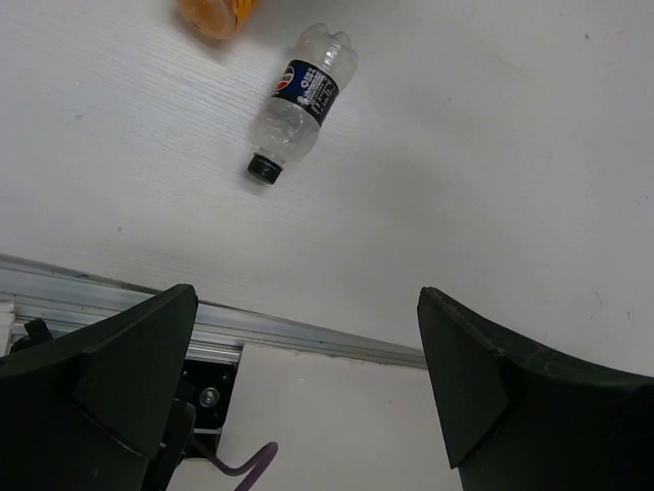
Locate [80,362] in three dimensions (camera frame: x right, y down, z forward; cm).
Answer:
(-4.8, 2.3, 8.0)

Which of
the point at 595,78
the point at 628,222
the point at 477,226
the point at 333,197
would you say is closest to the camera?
the point at 333,197

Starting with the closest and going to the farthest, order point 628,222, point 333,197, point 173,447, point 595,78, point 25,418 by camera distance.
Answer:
1. point 25,418
2. point 173,447
3. point 333,197
4. point 595,78
5. point 628,222

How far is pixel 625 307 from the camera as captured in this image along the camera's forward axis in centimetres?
62.8

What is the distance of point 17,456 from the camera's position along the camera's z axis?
67mm

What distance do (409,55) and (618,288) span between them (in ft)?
1.602

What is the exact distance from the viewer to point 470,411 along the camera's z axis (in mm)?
96

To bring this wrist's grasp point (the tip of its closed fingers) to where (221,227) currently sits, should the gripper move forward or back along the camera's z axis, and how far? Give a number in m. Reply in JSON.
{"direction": "forward", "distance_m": 0.254}

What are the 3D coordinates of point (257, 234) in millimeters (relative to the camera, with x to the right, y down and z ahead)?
(-65, -15, 416)

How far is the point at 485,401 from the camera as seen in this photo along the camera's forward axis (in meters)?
0.087

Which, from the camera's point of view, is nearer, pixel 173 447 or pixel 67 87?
pixel 173 447

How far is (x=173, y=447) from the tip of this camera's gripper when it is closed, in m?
0.192

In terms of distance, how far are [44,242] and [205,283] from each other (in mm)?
145

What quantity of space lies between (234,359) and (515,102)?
470 millimetres

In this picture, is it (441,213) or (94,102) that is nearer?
(94,102)

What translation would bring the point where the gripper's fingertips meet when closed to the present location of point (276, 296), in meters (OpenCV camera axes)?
(-0.040, 0.033, 0.280)

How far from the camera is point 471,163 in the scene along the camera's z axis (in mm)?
501

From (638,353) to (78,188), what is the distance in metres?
0.825

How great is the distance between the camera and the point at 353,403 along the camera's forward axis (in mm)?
469

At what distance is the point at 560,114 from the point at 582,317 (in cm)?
30.0

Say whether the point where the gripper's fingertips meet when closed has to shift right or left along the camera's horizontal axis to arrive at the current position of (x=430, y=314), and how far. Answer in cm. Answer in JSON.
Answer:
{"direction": "right", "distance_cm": 4.2}

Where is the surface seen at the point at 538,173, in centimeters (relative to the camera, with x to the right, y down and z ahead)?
(29.7, -10.3, 54.1)

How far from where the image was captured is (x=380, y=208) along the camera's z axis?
0.463 metres

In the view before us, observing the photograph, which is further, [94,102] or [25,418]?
[94,102]

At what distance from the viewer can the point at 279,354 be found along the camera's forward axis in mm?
433

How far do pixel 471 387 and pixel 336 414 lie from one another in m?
0.400

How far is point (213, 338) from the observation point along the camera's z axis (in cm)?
41.4
